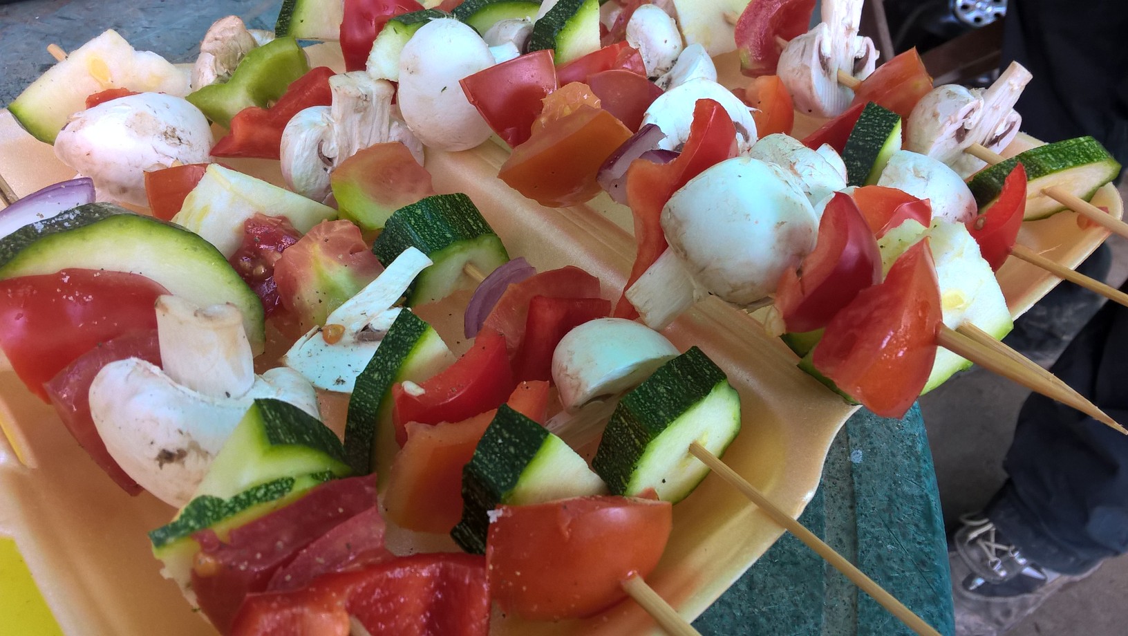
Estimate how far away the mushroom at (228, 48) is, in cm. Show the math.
Opposite edges: (246, 28), (191, 88)
True size ≈ 3.3 cm
Size in pixels = √((246 − 191)² + (88 − 28)²) = 81 px
Focal length ≈ 930 px
Depth = focal length × true size ÷ size in pixels = 930 × 3.3 ÷ 81 = 37.9 cm
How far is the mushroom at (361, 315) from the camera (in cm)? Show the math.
Opposite edges: (408, 247), (318, 388)
True size ≈ 4.3 cm
Size in pixels = √((408 − 318)² + (388 − 247)²) = 167 px
Depth = focal length × true size ÷ size in pixels = 930 × 4.3 ÷ 167 = 23.9 cm
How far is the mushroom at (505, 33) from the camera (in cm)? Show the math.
Opposite edges: (482, 35), (530, 35)
True size ≈ 2.2 cm
Size in pixels = 530 − 482 = 48 px
Depth = focal length × true size ÷ size in pixels = 930 × 2.2 ÷ 48 = 42.6 cm
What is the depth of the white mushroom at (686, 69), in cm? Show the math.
Opposite edges: (655, 83), (716, 72)
True size ≈ 2.4 cm
Size in pixels = √((716 − 655)² + (83 − 72)²) = 62 px
Depth = focal length × true size ÷ size in pixels = 930 × 2.4 ÷ 62 = 36.0 cm
